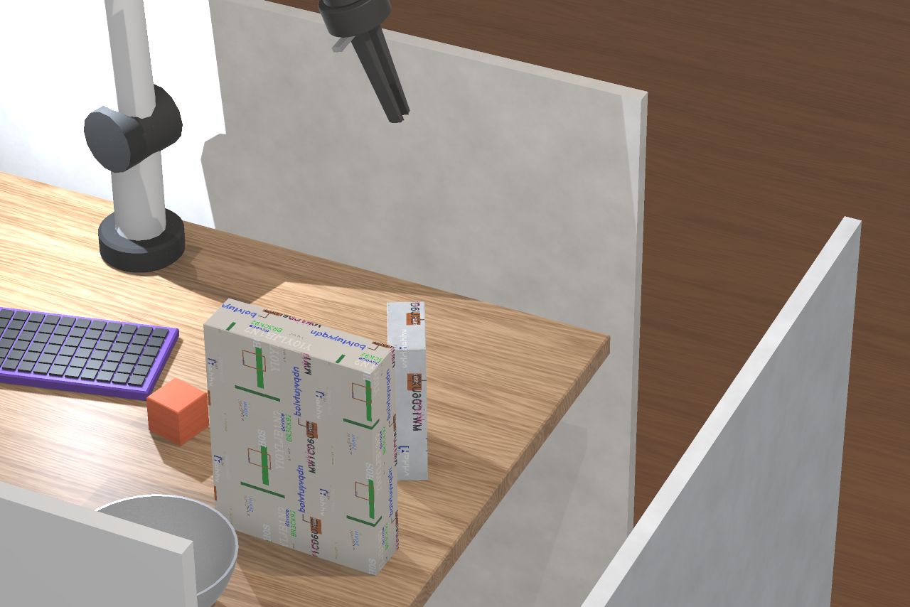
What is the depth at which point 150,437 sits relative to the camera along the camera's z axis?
3.552 metres

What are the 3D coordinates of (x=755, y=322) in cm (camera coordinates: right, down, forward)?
(47.7, 3.0, 499.3)

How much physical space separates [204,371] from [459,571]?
1.974 ft

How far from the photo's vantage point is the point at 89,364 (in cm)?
363.8

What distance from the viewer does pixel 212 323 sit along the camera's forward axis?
10.728 ft

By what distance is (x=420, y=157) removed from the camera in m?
3.756

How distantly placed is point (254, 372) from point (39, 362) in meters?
0.461

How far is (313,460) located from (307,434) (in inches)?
1.28

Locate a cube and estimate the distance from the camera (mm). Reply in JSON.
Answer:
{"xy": [178, 411], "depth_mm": 3511}

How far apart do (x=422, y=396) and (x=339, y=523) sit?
0.179 meters

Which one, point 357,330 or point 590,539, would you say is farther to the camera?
point 590,539

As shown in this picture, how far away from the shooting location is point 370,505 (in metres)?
3.298

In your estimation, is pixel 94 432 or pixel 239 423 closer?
pixel 239 423

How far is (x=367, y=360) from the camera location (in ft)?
10.548

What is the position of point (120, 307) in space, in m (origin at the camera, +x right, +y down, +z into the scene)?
(-0.400, 0.005, 3.760)

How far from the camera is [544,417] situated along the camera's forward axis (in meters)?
3.578

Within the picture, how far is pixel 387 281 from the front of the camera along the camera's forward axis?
3.800 m

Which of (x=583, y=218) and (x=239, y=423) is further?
(x=583, y=218)
